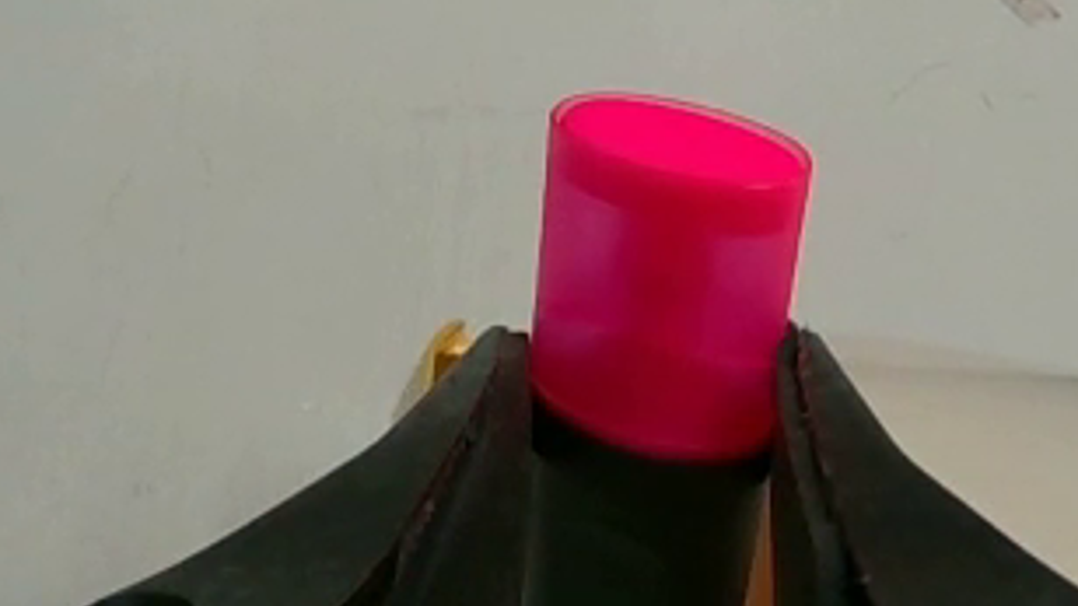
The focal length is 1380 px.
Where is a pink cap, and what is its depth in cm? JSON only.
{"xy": [670, 201], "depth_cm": 12.7}
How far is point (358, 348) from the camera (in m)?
0.437
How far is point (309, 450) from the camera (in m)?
0.415
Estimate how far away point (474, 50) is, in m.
0.514
